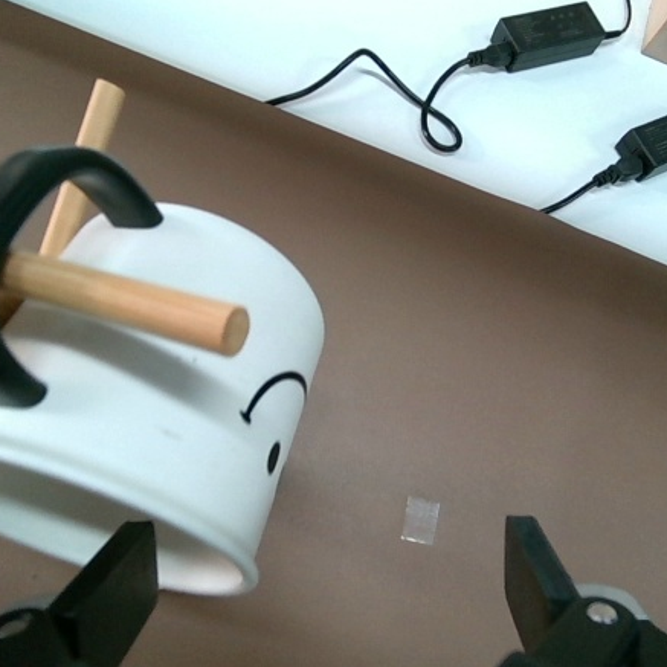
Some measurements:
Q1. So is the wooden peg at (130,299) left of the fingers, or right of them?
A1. left

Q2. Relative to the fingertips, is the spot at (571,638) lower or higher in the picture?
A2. lower

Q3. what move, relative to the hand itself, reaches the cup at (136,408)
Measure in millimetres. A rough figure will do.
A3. 42 left, 43 up, 29 back

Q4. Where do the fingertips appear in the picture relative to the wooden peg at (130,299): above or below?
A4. below

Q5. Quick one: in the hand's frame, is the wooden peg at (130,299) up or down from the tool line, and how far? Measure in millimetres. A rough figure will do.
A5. 68 up

